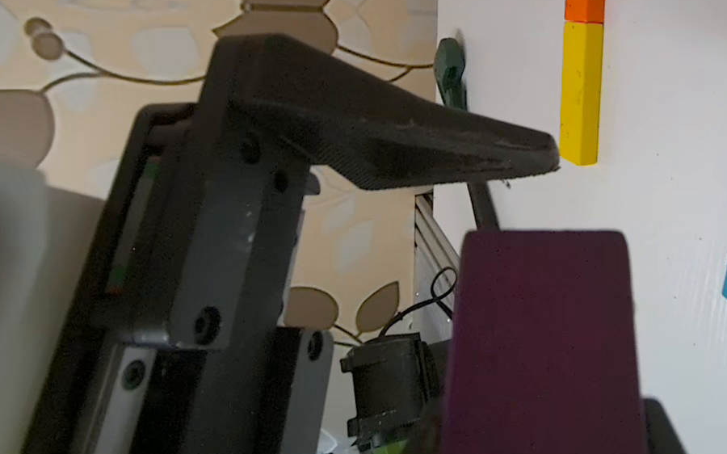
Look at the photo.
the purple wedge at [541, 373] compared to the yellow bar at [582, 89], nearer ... the purple wedge
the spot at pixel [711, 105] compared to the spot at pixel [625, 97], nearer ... the spot at pixel [711, 105]
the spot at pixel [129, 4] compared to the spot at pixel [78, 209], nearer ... the spot at pixel [78, 209]
